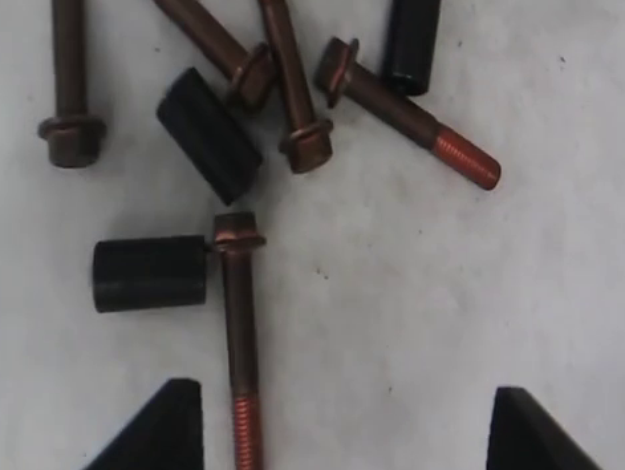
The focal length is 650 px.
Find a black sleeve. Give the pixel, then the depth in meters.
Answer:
(147, 272), 0.187 meters

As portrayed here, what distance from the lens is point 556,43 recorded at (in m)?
0.228

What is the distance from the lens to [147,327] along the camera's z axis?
20.4 centimetres

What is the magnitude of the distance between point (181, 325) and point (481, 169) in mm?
109

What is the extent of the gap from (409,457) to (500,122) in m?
0.117

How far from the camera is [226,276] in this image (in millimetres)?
200

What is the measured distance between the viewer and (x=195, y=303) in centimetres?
19.5

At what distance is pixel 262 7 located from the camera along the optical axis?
20.5 cm

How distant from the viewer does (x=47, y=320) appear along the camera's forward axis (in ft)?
0.657

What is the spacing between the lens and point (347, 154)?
0.708 feet

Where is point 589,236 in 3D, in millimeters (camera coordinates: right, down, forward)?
(97, 1, 227)

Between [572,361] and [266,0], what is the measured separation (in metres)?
0.158

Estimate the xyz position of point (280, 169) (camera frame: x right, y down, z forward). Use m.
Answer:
(-0.010, -0.021, 0.213)

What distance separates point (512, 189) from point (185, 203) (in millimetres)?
110

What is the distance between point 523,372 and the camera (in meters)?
0.222
